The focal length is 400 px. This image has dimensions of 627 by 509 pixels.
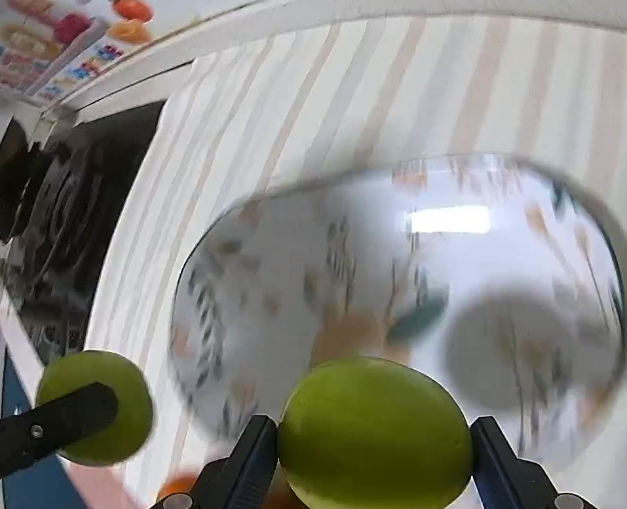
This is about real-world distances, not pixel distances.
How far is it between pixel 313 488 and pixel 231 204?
0.255 meters

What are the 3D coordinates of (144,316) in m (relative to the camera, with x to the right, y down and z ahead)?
(-0.162, 0.053, 0.361)

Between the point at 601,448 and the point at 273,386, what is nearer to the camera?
the point at 601,448

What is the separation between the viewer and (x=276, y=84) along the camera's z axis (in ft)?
1.118

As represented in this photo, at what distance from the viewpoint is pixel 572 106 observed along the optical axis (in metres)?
0.189

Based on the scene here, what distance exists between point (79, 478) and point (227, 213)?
40.1 cm

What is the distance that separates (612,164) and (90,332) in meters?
0.515

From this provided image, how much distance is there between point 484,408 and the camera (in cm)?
16.7

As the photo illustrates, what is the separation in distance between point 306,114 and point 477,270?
0.611 feet

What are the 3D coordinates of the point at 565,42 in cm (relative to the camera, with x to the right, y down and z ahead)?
(15.3, -14.7, 20.1)

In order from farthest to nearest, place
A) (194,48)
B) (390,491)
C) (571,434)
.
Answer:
(194,48), (571,434), (390,491)

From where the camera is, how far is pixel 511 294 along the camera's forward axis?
0.176 metres

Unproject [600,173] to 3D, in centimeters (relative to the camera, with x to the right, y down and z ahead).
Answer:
(14.6, -5.0, 17.2)

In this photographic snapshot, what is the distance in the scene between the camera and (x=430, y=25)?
26.4cm

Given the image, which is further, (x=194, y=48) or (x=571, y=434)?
(x=194, y=48)

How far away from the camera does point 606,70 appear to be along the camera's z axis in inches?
7.13

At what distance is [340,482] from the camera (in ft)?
0.314

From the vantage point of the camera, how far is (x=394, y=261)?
21.8cm

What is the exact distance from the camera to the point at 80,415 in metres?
0.132

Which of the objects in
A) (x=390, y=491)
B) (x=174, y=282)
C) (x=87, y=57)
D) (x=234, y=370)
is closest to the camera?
(x=390, y=491)

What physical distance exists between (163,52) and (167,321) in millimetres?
353

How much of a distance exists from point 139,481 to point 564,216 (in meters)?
0.395

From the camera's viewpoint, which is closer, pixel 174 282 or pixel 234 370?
pixel 234 370
